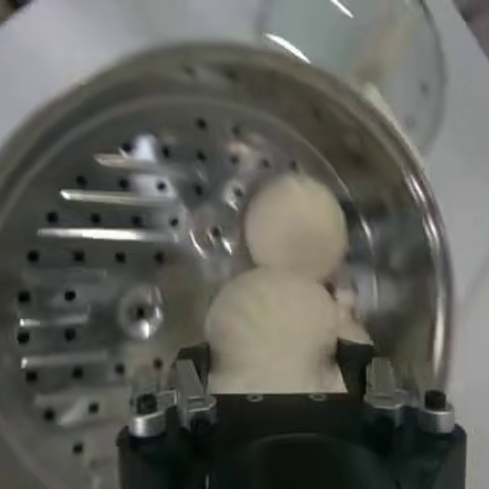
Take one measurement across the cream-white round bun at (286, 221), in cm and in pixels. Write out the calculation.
True size ≈ 7.2 cm
Endpoints: (248, 212), (347, 237)
Size in the image = √((347 - 248)² + (237 - 212)²) = 102 px
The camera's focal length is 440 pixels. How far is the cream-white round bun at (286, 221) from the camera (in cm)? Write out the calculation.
Depth = focal length · true size / size in the image = 440 · 7.2 / 102 = 31.1 cm
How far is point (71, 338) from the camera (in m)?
0.264
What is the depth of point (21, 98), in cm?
40.4
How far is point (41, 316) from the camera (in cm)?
25.6
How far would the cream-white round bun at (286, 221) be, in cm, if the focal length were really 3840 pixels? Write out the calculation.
Depth = focal length · true size / size in the image = 3840 · 7.2 / 102 = 271.1 cm
